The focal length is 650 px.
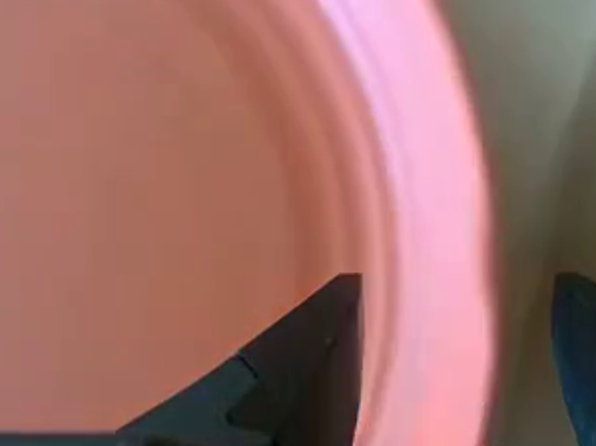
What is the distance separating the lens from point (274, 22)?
5.28 inches

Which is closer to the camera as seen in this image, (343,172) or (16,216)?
(343,172)

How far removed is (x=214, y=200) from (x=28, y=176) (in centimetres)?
4.3

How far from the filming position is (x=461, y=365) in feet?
0.412

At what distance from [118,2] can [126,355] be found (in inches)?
2.99

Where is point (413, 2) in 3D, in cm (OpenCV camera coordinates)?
(2.3, -4.3, 12.4)

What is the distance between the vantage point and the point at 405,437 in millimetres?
130

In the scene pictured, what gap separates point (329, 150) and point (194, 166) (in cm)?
3.0

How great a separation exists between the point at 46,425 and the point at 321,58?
0.328 feet

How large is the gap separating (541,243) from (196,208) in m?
0.073

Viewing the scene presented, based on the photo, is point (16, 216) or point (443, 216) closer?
point (443, 216)

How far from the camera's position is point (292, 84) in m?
0.134

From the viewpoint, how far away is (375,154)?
0.129 meters

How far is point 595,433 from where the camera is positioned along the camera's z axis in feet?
0.277

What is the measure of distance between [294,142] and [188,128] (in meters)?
0.023

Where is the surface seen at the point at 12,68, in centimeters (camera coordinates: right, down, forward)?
(-6.2, -3.4, 15.2)

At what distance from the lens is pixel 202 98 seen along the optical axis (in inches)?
5.55

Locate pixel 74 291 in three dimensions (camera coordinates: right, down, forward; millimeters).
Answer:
(-47, 15, 151)

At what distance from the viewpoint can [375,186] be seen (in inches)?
5.11

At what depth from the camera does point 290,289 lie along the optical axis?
13.8 cm
